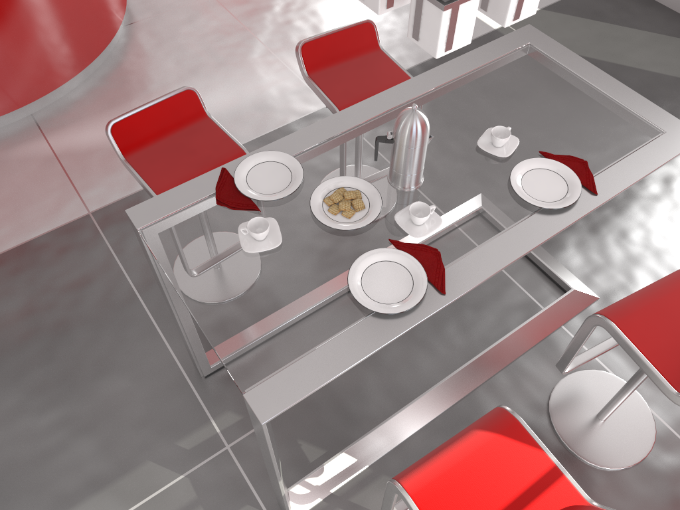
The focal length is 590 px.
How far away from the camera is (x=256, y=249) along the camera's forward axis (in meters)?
1.65

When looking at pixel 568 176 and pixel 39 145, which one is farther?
pixel 39 145

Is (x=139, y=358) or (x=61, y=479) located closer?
(x=61, y=479)

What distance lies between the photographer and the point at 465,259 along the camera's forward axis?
164 cm

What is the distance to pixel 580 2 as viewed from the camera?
14.0 ft

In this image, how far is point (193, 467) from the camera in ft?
7.50

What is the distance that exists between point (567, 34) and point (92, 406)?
369 cm

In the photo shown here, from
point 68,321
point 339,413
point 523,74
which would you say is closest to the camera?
point 523,74

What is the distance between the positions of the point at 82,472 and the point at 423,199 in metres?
1.68

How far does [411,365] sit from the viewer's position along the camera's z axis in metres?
2.54

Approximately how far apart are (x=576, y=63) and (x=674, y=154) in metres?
0.52

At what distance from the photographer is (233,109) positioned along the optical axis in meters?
3.55

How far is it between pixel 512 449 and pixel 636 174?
3.08 ft

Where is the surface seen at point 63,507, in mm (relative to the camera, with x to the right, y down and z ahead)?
(-1033, 941, 2199)

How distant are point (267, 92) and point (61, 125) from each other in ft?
4.02

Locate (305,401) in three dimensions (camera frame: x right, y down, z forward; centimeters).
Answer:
(-14, 61, 245)

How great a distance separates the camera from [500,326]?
2.66 metres

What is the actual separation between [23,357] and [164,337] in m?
0.60

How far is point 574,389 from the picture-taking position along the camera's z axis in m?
2.47

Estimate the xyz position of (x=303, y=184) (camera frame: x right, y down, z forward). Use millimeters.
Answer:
(-114, -218, 1814)

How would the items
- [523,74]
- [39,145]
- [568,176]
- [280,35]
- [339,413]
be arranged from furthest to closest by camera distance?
[280,35], [39,145], [339,413], [523,74], [568,176]

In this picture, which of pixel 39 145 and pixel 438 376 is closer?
pixel 438 376

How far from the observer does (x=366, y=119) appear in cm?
199
